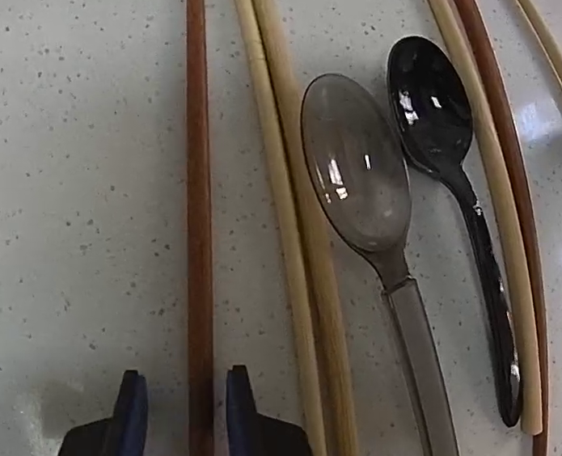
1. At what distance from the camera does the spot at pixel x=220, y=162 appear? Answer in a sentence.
The spot at pixel x=220, y=162 sits 13.7 cm from the camera.
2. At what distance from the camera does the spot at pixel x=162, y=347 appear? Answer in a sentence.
The spot at pixel x=162, y=347 sits 12.7 cm from the camera.
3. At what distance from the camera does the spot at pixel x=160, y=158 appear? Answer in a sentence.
The spot at pixel x=160, y=158 sits 13.3 cm from the camera.
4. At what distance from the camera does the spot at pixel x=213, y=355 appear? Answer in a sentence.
The spot at pixel x=213, y=355 sits 13.0 cm from the camera.
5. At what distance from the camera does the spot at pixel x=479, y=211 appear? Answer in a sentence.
The spot at pixel x=479, y=211 sits 14.5 cm from the camera.
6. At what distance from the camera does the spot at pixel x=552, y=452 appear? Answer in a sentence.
The spot at pixel x=552, y=452 sits 15.4 cm from the camera.
